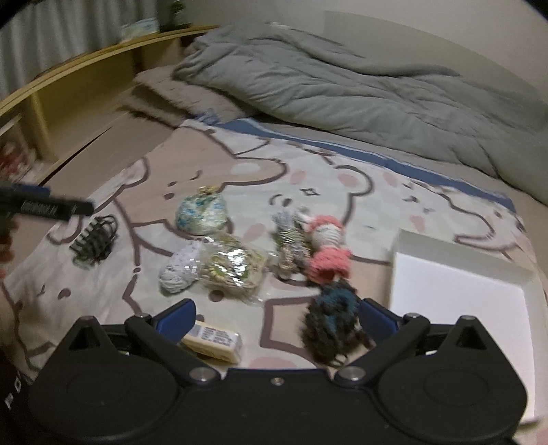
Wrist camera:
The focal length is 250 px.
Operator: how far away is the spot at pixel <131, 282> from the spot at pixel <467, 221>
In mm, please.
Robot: 645
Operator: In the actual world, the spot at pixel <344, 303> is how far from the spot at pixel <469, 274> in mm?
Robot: 271
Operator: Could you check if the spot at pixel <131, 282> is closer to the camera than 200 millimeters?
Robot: nope
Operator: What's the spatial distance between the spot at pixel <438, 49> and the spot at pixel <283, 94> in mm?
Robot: 826
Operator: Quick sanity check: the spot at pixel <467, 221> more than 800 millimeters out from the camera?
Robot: nope
